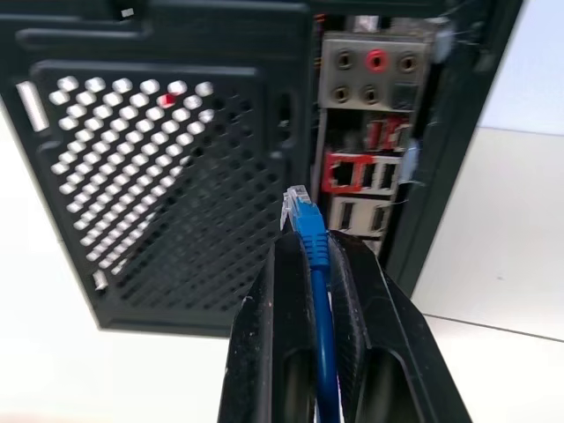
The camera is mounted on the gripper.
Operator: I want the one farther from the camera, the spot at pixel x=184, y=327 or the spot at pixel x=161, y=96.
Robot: Farther: the spot at pixel x=184, y=327
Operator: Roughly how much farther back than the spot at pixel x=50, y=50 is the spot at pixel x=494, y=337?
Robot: 10.9 cm, approximately.
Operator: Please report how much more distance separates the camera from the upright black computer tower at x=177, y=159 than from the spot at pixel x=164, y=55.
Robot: The upright black computer tower at x=177, y=159 is 2.6 cm farther back.
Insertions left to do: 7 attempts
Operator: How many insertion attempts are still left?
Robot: There are 7 attempts left.
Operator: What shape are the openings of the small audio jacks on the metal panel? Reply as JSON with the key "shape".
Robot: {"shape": "round"}
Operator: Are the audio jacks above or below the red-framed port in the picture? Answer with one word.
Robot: Above
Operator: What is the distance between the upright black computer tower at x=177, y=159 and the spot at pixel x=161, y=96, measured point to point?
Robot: Estimated: 2.8 cm.
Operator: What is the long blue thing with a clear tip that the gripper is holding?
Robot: It is a blue network cable with a clear plastic plug.
